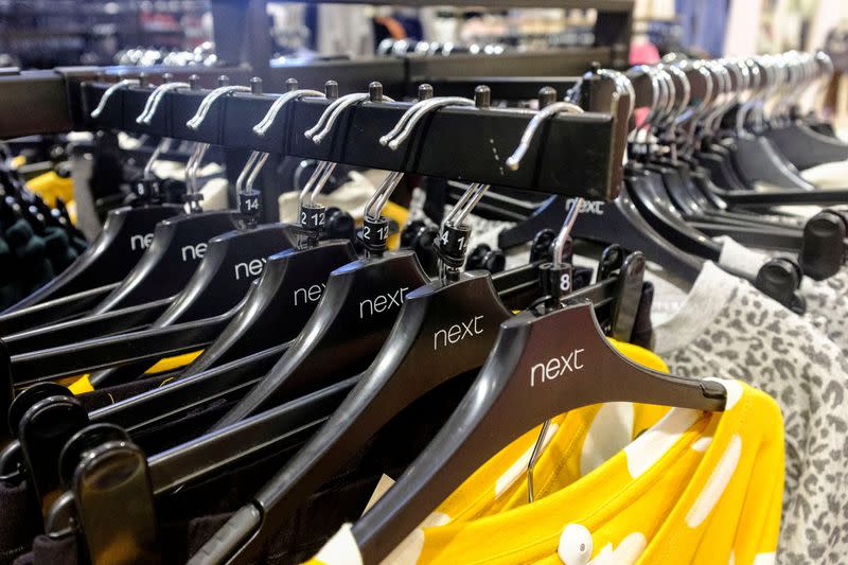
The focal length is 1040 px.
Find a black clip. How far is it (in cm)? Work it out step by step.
Location: (48, 442)
Edges: (42, 514), (57, 396)
Size in pixels = sqrt((57 - 42)^2 + (514 - 396)^2) = 119 px
Actual size ≈ 6.0 cm
Depth = focal length * actual size / size in pixels = 1040 * 6.0 / 119 = 52.4 cm
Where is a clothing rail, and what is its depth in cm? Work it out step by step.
Location: (369, 121)
Edges: (85, 104), (615, 159)
Size in pixels = sqrt((615 - 85)^2 + (159 - 104)^2) = 533 px
Actual size ≈ 29.8 cm
Depth = focal length * actual size / size in pixels = 1040 * 29.8 / 533 = 58.1 cm
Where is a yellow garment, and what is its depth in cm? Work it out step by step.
Location: (620, 498)
Edges: (308, 562), (782, 466)
Size in pixels = sqrt((782 - 308)^2 + (562 - 466)^2) = 484 px
Actual size ≈ 30.0 cm
Depth = focal length * actual size / size in pixels = 1040 * 30.0 / 484 = 64.5 cm
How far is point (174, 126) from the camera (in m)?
0.723
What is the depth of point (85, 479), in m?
0.490
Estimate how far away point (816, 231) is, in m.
0.827
